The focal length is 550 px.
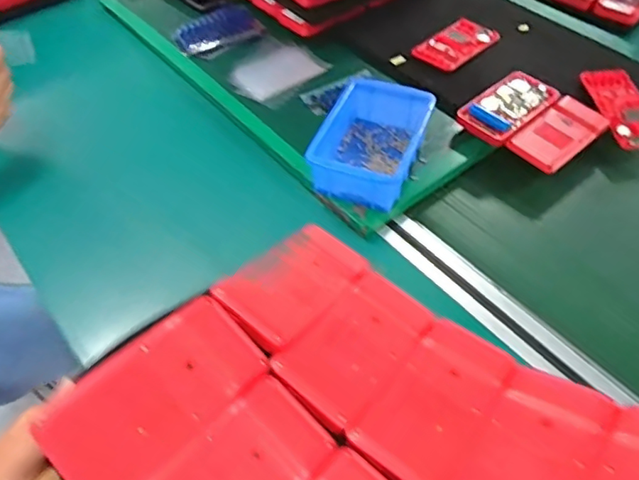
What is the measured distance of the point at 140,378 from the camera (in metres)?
0.300

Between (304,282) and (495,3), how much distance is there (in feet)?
2.076

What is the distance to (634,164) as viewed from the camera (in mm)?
622

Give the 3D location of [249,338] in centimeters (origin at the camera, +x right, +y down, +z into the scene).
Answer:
(-4.3, 6.0, 33.5)

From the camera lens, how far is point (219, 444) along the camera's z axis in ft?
0.978

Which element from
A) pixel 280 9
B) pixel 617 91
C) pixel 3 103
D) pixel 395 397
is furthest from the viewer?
pixel 280 9

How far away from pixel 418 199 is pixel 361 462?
337mm

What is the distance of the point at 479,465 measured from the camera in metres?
0.307

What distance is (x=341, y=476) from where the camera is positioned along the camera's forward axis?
0.984 ft

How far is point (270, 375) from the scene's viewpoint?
328mm

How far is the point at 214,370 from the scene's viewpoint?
0.317m

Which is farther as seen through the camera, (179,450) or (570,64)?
(570,64)

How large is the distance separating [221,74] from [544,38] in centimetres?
43.6

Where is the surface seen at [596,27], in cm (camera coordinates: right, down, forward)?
(39.8, -30.5, 78.3)

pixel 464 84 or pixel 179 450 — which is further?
pixel 464 84

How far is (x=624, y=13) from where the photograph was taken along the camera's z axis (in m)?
0.791

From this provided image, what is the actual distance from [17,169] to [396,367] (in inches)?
20.40

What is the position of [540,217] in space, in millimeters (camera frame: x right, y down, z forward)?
(236, -24, 582)

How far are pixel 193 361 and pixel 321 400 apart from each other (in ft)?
0.264

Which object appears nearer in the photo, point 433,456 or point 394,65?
point 433,456

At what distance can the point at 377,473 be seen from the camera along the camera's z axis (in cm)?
30.3

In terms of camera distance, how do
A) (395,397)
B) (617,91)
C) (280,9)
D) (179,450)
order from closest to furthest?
(179,450)
(395,397)
(617,91)
(280,9)

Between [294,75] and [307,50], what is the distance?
2.05 inches
